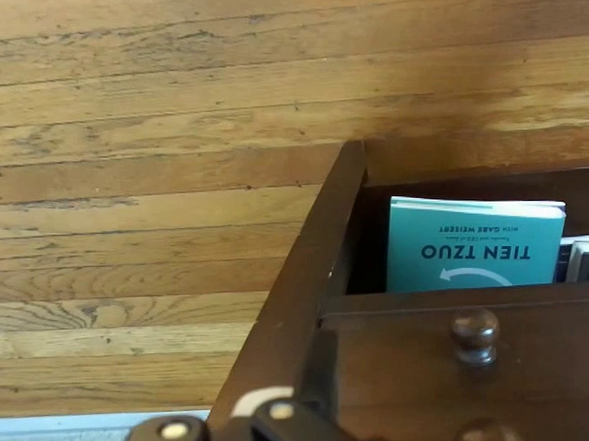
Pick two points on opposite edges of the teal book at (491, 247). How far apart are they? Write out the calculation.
Physical size ~ 16.3 cm
Endpoints: (387, 244), (559, 249)
Apparent size = sqrt((559 - 387)**2 + (249 - 244)**2) = 172 px
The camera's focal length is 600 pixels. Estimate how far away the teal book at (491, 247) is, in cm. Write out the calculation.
Distance = focal length * physical size / apparent size = 600 * 16.3 / 172 = 56.9 cm
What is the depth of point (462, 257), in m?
0.57
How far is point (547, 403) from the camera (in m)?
0.28
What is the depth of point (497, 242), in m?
0.56
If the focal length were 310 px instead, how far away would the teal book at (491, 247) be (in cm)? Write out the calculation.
Distance = focal length * physical size / apparent size = 310 * 16.3 / 172 = 29.4 cm
